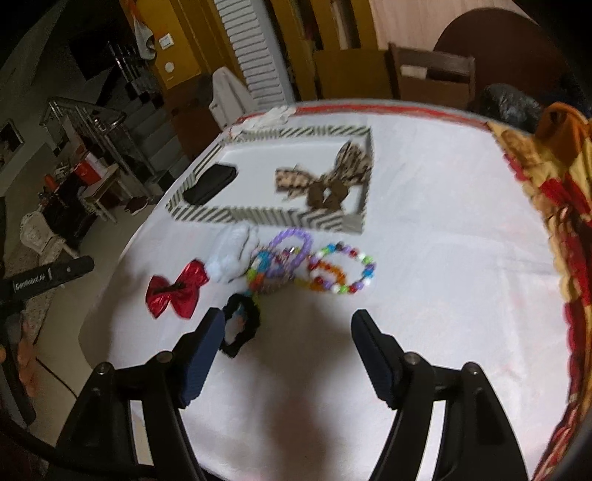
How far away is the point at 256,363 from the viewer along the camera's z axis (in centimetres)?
21.0

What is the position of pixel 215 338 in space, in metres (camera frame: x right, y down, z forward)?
(-0.033, 0.040, 0.097)

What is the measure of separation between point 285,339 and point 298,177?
0.22 m

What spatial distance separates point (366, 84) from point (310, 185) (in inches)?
33.91

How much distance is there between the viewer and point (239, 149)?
476mm

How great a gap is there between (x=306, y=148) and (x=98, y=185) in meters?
2.58

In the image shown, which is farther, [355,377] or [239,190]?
[239,190]

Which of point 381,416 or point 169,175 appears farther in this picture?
point 169,175

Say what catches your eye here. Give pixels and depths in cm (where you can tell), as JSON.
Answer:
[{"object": "red bow clip", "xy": [178, 289], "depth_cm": 27.0}, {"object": "leopard bow", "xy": [326, 178], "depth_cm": 31.1}, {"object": "white scrunchie", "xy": [231, 255], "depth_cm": 23.9}, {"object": "black scrunchie", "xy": [241, 326]}, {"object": "striped tray", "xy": [266, 217], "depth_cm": 29.2}, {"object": "patterned cloth", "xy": [555, 222]}]

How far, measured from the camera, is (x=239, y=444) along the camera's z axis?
0.528 ft

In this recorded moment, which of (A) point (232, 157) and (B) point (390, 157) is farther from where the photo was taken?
(A) point (232, 157)

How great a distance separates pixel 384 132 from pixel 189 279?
0.46 meters

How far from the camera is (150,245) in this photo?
1.210ft

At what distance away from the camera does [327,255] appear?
26.0 cm

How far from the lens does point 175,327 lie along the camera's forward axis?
0.26m

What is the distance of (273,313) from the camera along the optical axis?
23.8 centimetres

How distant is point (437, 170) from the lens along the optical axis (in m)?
0.30

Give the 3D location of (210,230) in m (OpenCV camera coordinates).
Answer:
(-0.118, -0.035, 0.341)
